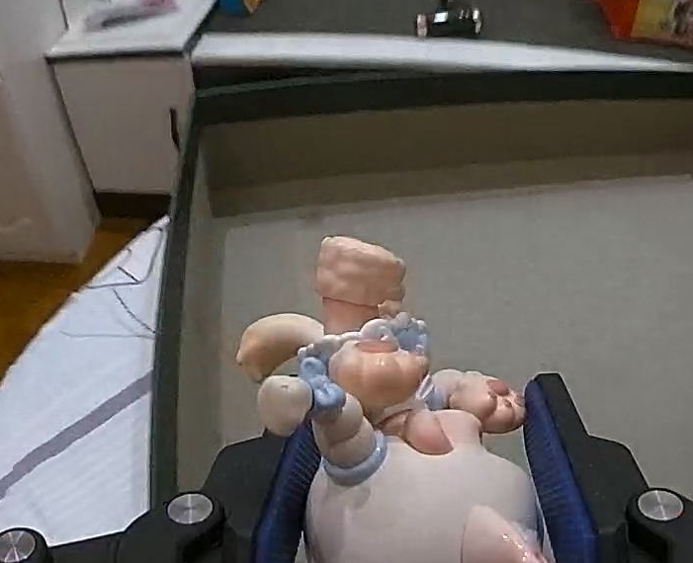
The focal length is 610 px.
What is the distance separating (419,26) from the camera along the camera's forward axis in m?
1.005

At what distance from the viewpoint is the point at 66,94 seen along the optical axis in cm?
107.0

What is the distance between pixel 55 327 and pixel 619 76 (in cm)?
29.1

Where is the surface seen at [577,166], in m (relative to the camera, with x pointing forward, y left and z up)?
(0.293, -0.118, 0.059)

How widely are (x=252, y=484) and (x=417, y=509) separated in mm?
24

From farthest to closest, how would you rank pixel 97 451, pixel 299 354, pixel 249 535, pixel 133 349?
pixel 133 349 > pixel 97 451 > pixel 299 354 > pixel 249 535

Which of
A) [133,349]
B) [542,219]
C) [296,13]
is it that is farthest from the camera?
[296,13]

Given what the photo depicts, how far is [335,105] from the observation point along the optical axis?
10.45 inches

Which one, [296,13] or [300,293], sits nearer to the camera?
[300,293]

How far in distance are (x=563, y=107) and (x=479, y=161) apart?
50 mm

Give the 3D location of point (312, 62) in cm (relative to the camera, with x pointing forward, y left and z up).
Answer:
(99.0, 6.2, 36.9)

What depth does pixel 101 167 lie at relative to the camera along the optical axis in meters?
1.217

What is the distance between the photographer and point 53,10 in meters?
1.002

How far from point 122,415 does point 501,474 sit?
17.2cm

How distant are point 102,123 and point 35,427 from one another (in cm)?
104.8

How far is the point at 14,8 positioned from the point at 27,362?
930 mm

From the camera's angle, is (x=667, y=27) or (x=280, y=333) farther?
(x=667, y=27)

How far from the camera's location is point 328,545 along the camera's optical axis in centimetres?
8.6

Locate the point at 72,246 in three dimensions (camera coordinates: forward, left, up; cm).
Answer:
(121.1, 58.7, 6.5)

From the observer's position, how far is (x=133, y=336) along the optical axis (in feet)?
0.793

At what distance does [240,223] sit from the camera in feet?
0.911

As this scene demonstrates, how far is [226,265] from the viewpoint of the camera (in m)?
0.261

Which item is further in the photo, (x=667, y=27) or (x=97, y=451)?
(x=667, y=27)
